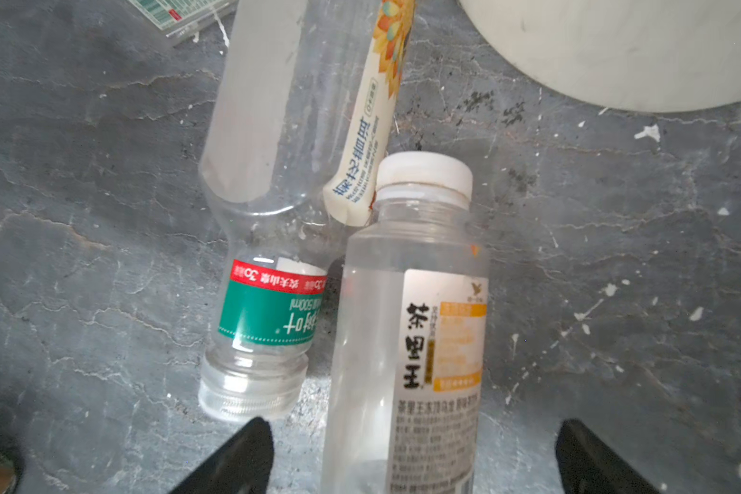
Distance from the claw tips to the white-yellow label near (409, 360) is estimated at 2cm.
